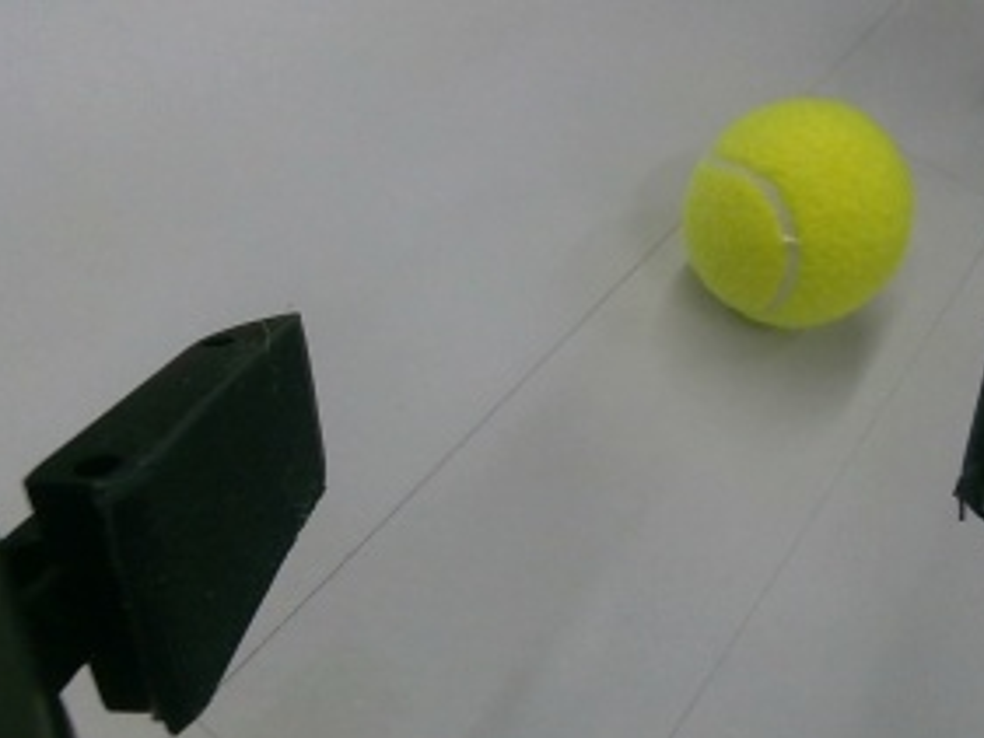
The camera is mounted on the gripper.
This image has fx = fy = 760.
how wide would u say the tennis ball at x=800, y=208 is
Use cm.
Close to 6.3 cm.

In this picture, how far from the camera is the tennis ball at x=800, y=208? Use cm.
About 20.0 cm.

